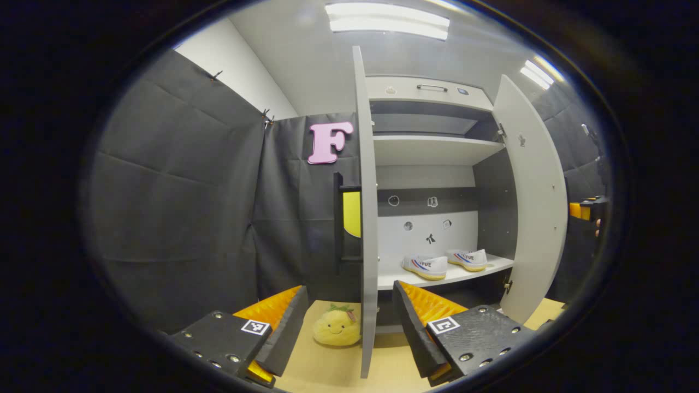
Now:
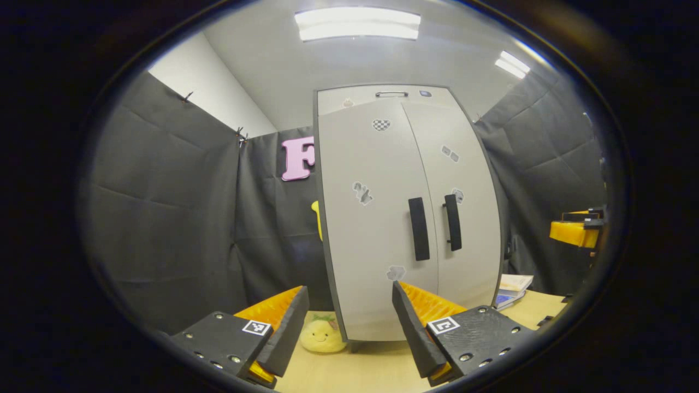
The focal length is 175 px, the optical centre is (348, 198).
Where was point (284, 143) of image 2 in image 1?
[312, 127]
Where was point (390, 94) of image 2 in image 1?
[430, 87]
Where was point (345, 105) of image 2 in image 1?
[386, 92]
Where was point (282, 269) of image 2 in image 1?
[298, 254]
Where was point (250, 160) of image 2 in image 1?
[276, 141]
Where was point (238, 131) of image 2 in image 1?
[264, 112]
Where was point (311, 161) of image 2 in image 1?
[339, 147]
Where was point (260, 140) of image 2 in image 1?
[287, 122]
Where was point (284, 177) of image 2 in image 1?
[310, 160]
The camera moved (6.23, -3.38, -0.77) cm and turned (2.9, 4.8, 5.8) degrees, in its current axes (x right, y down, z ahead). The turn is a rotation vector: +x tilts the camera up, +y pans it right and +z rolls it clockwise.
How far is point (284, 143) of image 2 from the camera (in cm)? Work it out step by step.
Same point in image 1: (312, 127)
Lens distortion: too large to triangulate
Depth by eye ≈ 123.4 cm
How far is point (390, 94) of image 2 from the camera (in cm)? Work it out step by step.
Same point in image 1: (430, 87)
Lens distortion: too large to triangulate
Depth by eye ≈ 56.2 cm
